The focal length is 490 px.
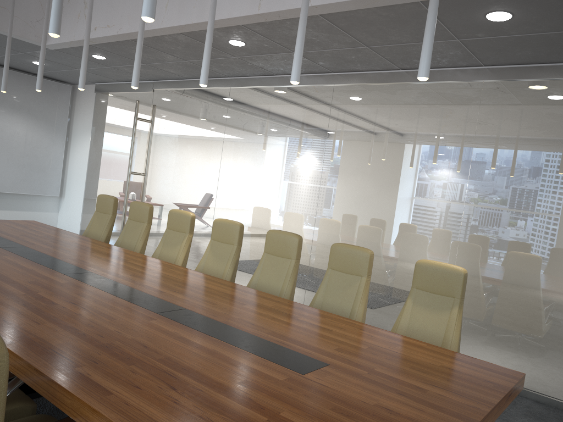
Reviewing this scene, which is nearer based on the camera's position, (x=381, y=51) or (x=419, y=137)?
(x=381, y=51)

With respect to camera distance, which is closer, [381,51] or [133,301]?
[133,301]

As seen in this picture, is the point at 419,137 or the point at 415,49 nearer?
the point at 415,49

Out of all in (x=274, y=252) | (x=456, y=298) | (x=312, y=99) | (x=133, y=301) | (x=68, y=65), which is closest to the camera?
(x=133, y=301)

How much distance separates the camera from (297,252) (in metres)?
4.85

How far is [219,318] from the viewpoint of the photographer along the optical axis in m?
3.34

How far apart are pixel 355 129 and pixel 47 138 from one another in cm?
728

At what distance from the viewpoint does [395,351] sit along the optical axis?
315 centimetres

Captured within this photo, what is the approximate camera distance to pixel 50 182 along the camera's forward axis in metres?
10.7

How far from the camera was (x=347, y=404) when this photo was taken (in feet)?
7.38

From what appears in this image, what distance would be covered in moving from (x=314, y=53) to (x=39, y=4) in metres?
4.31

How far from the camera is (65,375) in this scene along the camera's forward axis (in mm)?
2154

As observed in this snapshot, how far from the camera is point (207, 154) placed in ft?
27.0

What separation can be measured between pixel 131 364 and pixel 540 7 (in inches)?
153

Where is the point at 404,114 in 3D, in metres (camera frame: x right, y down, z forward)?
(1.54, -1.21, 6.09)

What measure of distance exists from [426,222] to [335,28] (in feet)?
8.21

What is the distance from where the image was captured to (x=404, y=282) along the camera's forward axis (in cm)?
600

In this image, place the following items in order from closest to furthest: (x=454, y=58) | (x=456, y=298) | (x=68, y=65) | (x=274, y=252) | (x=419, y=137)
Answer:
(x=456, y=298) < (x=274, y=252) < (x=454, y=58) < (x=419, y=137) < (x=68, y=65)

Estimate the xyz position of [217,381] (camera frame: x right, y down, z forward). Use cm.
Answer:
(-30, 81, 230)

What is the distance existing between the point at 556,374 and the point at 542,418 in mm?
542

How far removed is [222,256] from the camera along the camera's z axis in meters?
5.39

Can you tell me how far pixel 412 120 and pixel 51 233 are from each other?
184 inches

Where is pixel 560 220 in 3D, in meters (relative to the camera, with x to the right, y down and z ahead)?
(2.86, 0.10, 5.00)
